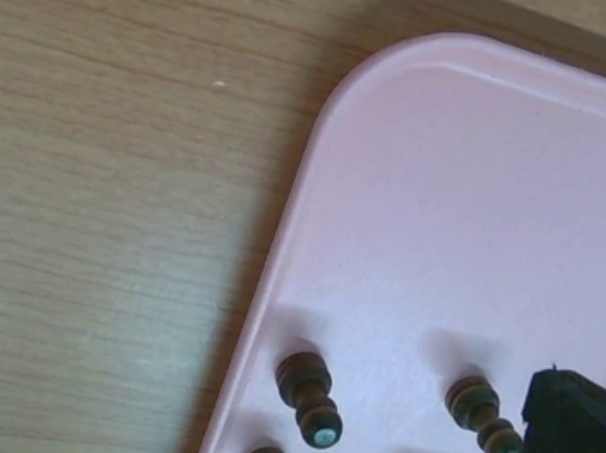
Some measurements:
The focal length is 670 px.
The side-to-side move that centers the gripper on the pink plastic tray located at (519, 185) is 8 cm right.
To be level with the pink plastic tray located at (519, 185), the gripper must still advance 10 cm.
